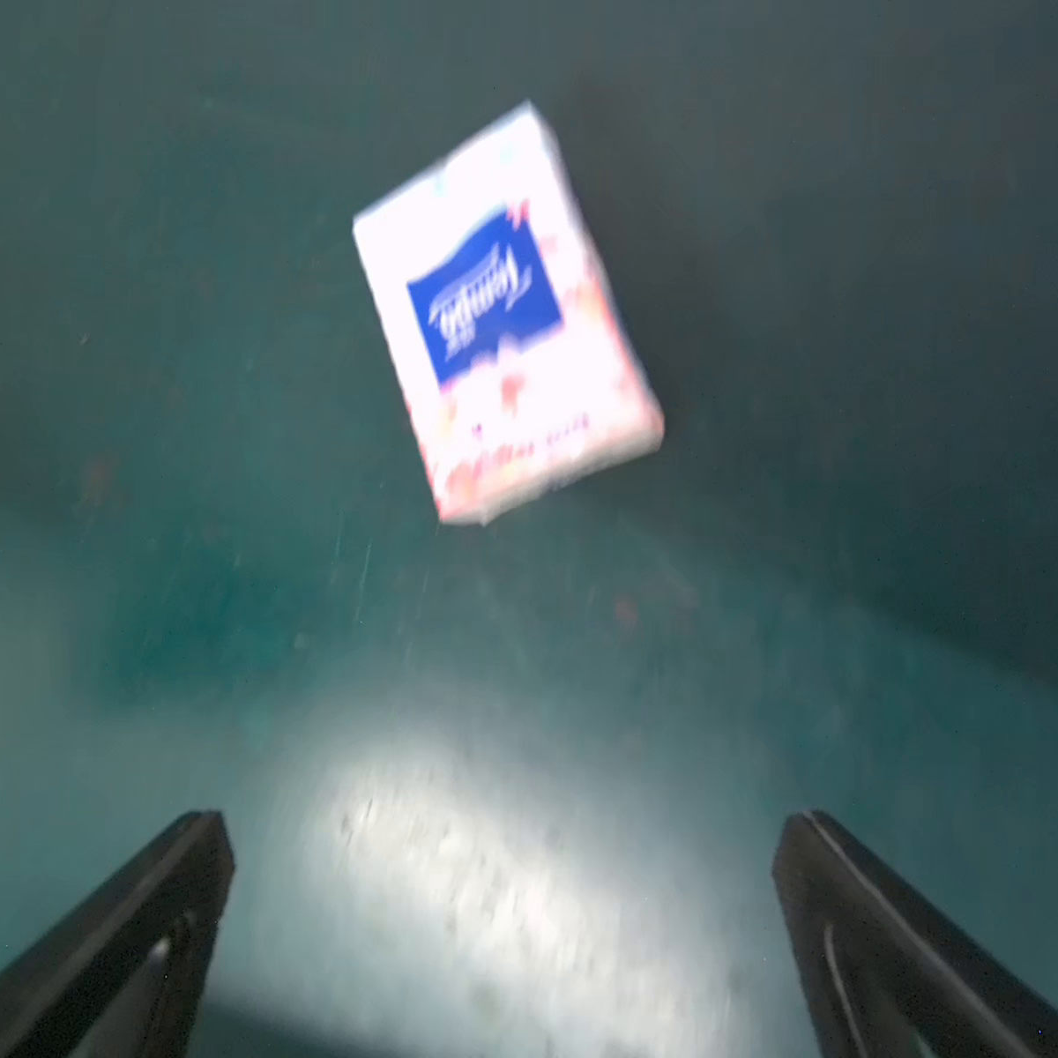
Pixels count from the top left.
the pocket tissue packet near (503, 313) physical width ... 0.05 m
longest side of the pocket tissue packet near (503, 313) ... 0.08 m
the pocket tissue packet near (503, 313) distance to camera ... 0.13 m
